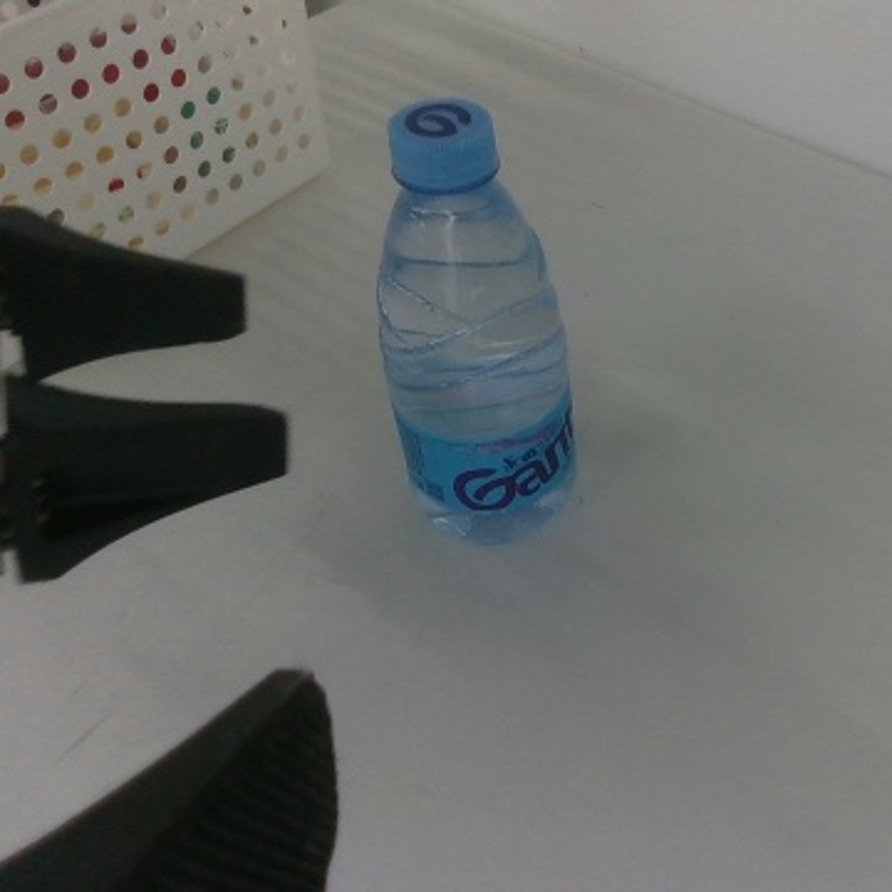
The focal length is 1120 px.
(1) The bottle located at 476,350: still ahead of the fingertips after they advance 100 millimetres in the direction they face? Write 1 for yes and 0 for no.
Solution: 1
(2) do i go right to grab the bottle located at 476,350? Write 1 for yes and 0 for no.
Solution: 0
